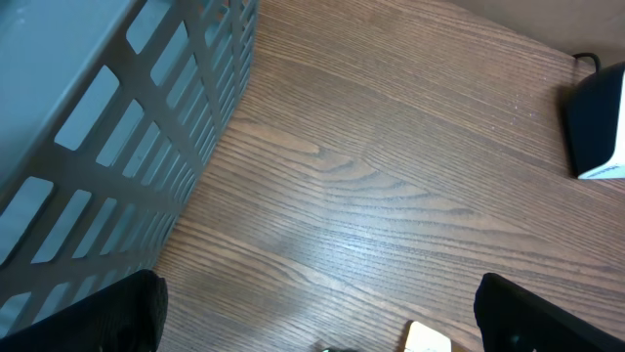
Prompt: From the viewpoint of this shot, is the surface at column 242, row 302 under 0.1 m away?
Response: No

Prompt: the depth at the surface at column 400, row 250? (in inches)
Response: Depth: 13.2 in.

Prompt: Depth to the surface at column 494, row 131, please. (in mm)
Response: Around 380 mm.

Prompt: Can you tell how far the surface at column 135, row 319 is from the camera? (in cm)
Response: I'd say 8.2 cm.

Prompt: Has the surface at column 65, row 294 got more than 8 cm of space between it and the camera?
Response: Yes

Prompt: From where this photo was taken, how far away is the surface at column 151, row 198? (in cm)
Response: Approximately 19.5 cm.

